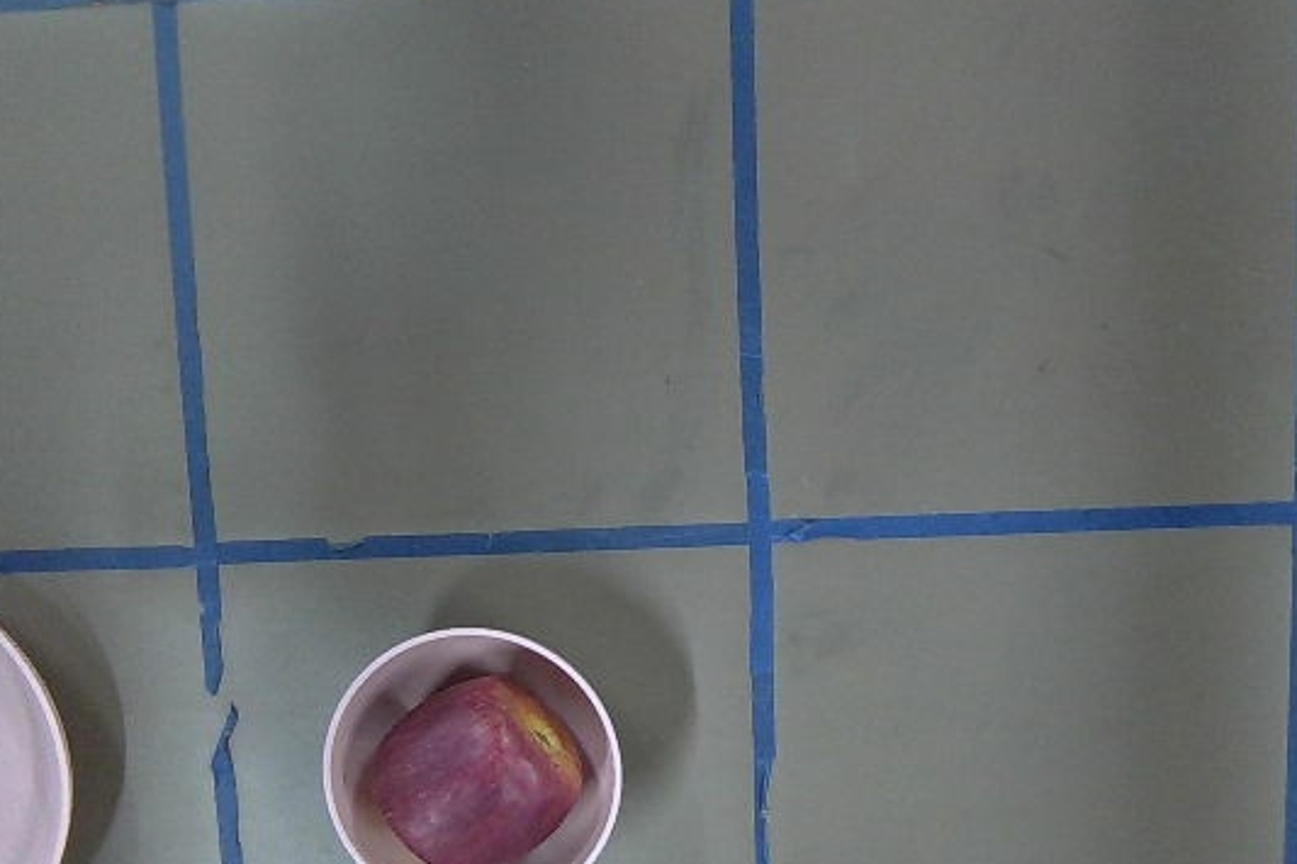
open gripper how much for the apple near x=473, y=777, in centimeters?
Around 7.9 centimeters, I'd say.
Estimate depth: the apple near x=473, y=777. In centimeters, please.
About 45.6 centimeters.
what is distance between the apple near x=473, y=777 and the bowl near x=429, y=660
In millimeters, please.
My estimate is 58 millimeters.
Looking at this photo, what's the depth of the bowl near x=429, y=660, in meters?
Somewhere near 0.484 meters.
